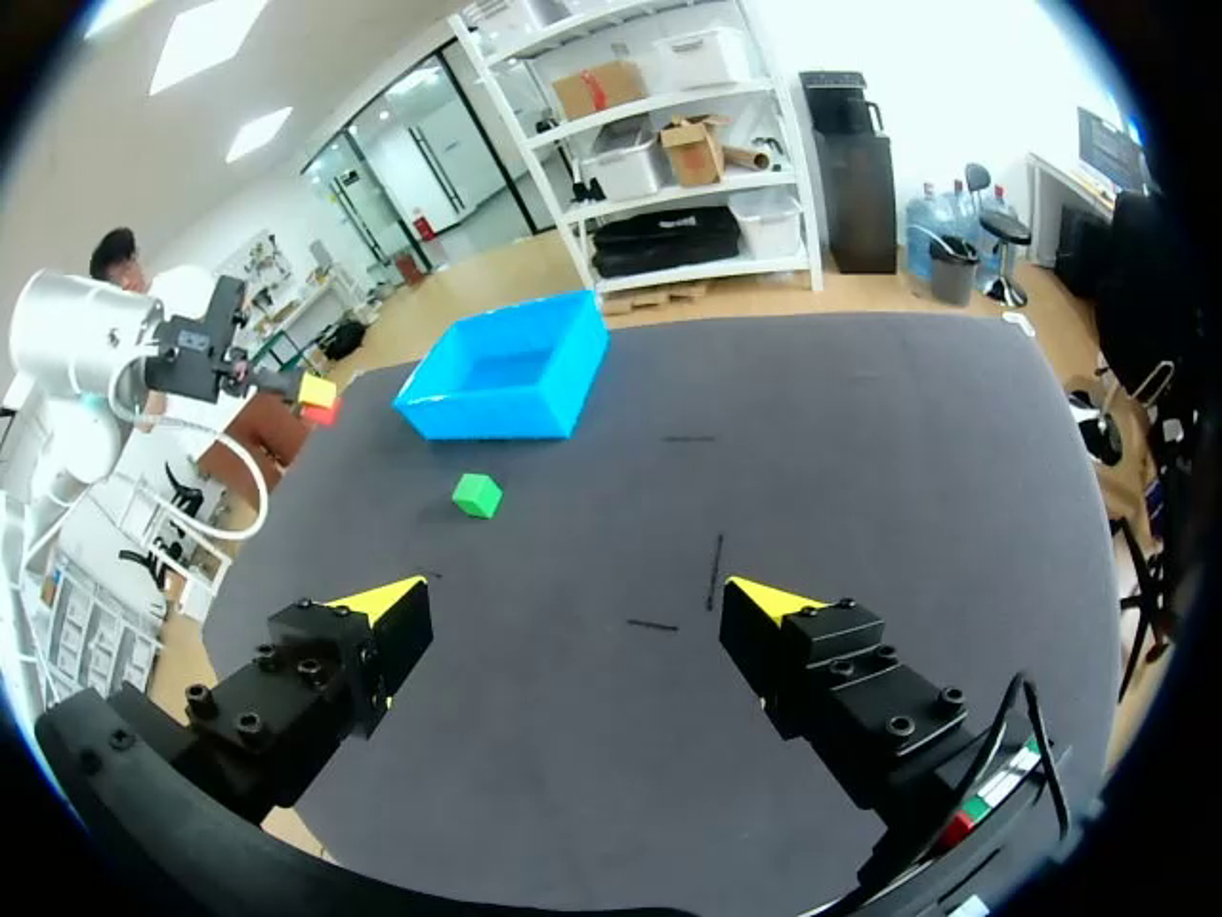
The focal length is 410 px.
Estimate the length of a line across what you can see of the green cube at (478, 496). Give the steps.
True size ≈ 4.5 cm
Endpoints: (457, 485), (498, 506)
Size in the image = √((498 - 457)² + (506 - 485)²) = 46 px
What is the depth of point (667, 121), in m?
1.364
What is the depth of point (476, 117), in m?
2.604
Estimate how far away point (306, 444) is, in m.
0.707
